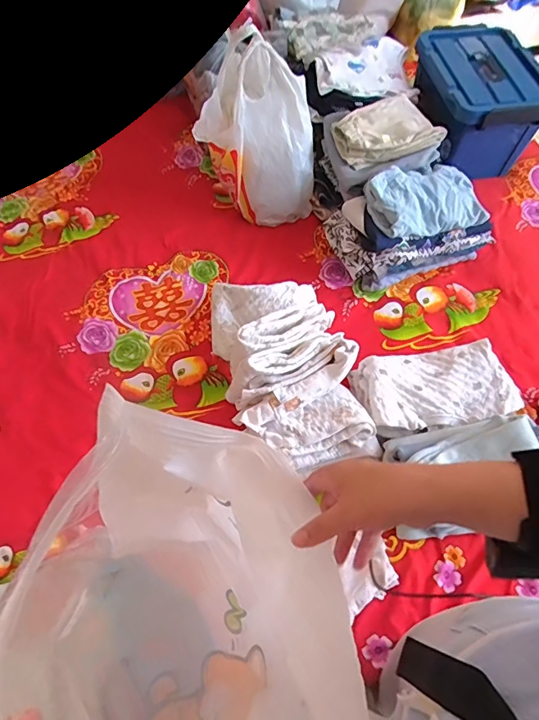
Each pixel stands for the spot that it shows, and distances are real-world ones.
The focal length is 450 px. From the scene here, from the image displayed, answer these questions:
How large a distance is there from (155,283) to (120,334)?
0.524 ft

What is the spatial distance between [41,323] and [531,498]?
3.470 feet

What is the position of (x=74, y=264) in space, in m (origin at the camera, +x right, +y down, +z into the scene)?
(-0.495, -0.243, 1.156)

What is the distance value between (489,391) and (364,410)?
257mm

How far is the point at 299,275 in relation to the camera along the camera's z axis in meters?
1.107

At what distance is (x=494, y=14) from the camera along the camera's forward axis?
1711 mm

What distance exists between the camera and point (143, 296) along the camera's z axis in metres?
1.103

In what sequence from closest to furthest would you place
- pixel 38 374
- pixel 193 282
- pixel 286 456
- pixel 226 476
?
pixel 226 476 → pixel 286 456 → pixel 38 374 → pixel 193 282

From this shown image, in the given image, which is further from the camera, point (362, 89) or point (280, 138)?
point (362, 89)

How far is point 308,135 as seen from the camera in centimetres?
107.4

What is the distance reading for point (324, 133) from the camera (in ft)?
3.817

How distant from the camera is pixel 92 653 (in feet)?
2.304

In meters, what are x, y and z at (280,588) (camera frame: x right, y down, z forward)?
(0.010, 0.200, 0.399)

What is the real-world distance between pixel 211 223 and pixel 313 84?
0.417m

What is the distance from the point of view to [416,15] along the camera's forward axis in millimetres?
1475

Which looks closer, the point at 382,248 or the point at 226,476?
the point at 226,476

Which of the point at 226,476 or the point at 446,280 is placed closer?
the point at 226,476

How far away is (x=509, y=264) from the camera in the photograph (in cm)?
115.4

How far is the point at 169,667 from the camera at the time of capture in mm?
700

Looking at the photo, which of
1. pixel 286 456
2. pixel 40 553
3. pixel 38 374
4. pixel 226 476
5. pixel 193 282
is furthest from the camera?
pixel 193 282

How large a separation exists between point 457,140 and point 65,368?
113.4 centimetres

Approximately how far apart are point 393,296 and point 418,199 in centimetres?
22.5

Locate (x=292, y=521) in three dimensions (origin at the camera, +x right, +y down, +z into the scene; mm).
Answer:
(22, 154, 434)
